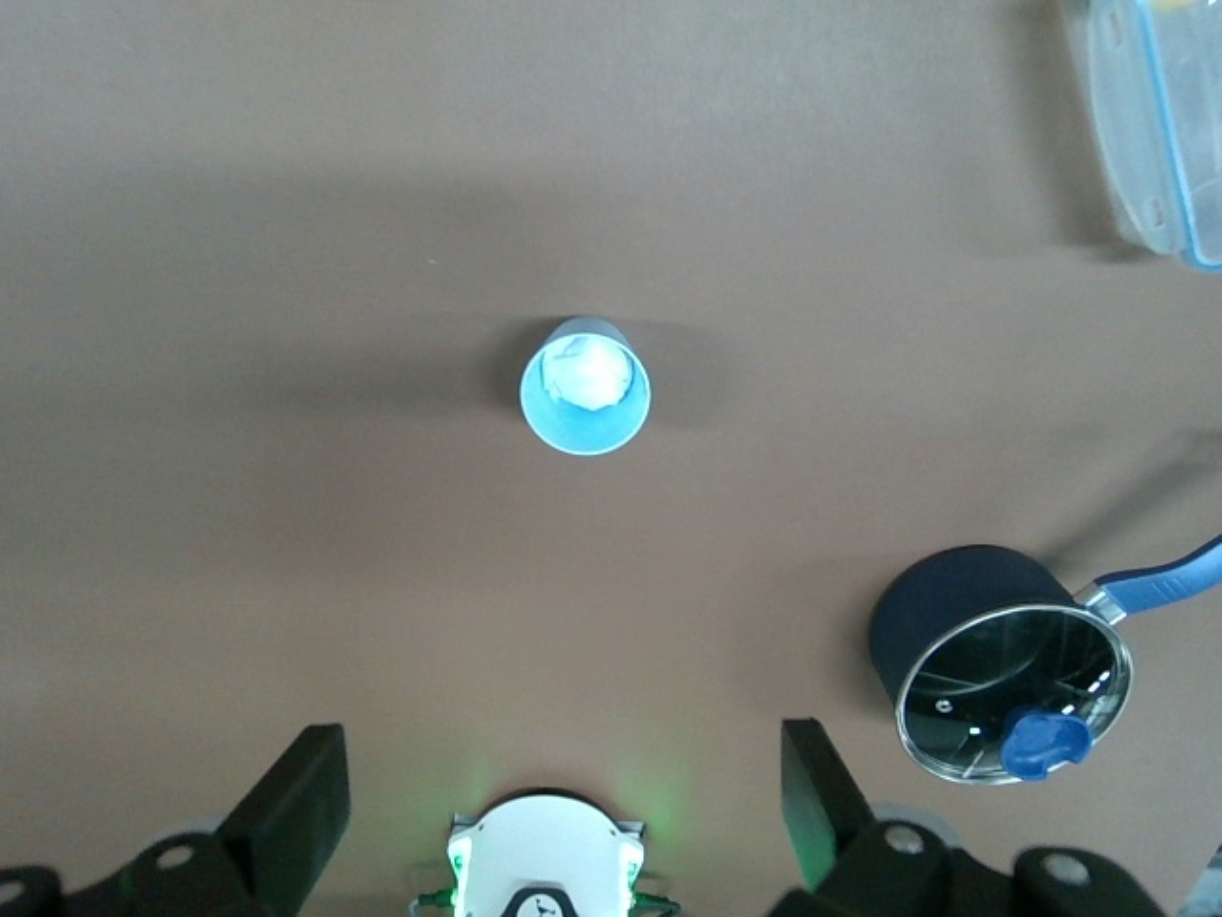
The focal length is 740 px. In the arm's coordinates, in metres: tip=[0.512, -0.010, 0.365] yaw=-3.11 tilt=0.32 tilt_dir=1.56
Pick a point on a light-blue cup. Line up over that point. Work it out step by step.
Light-blue cup: pixel (587, 362)
Where the gripper would land: (598, 327)
Gap right in the picture ≈ -0.008 m
Gap up in the picture ≈ -0.023 m
Picture right, in the arm's axes = (cos(yaw), sin(yaw)) = (cos(-3.11), sin(-3.11)) = (-1.000, -0.032)
Picture up, in the arm's axes = (-sin(yaw), cos(yaw)) = (0.032, -1.000)
Move = gap right × picture right + gap up × picture up = -0.008 × (-1.000, -0.032) + (-0.023) × (0.032, -1.000) = (0.007, 0.023) m
Target = tip + move = (0.512, -0.010) + (0.007, 0.023) = (0.519, 0.013) m
Length of the move = √(0.007² + 0.023²) = 0.024 m
Lined up already (within 0.02 m)? 0.024 ≥ 0.02, so no
